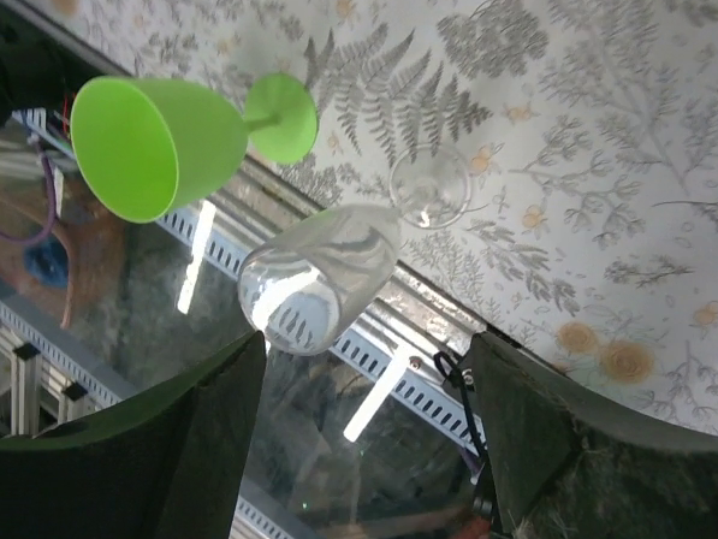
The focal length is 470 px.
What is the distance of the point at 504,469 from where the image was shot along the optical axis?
0.360 ft

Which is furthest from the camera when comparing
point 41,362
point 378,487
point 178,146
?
point 41,362

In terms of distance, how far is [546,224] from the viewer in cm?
35.1

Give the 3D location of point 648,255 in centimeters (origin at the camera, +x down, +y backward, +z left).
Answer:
(-1.0, -32.9, -20.7)

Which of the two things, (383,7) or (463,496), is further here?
(463,496)

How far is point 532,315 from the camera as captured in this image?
38.5cm

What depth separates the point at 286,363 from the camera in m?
0.530

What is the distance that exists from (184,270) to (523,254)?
0.372 meters

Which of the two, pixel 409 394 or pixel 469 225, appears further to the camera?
pixel 409 394

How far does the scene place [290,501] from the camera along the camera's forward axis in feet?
2.079

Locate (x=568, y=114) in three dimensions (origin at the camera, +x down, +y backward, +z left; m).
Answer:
(-0.106, -0.317, -0.143)

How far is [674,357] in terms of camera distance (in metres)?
0.349

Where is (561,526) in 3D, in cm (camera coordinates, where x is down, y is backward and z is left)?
(4.3, -7.7, -3.4)

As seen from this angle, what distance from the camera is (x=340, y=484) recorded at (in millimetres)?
574

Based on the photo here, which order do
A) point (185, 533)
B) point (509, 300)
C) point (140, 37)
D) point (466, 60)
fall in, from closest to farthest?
point (185, 533), point (466, 60), point (509, 300), point (140, 37)

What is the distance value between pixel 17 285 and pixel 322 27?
0.635 m

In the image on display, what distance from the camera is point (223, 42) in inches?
16.05

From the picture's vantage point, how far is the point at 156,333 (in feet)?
2.001

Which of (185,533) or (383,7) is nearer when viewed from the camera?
(185,533)

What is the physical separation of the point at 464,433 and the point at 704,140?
0.319 m

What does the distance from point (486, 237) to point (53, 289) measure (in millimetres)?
617

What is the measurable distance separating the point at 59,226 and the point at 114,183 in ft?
1.248

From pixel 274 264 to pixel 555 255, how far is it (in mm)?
246
